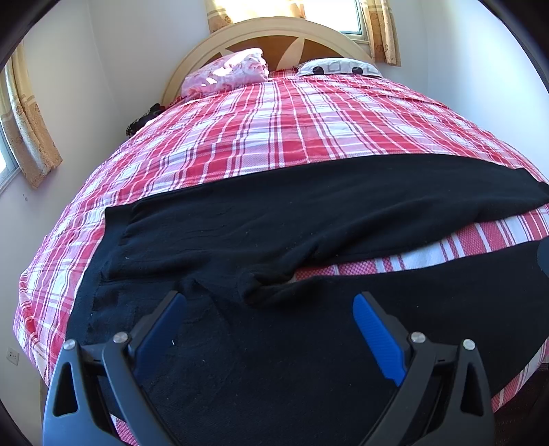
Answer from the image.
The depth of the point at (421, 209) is 15.5 centimeters.
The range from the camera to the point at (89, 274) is 19.9 centimeters.
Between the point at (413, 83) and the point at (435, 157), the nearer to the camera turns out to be the point at (435, 157).
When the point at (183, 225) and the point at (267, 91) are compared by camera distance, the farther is the point at (267, 91).
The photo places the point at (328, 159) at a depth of 28.5 centimeters.
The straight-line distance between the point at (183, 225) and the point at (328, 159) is 21.8 centimeters.
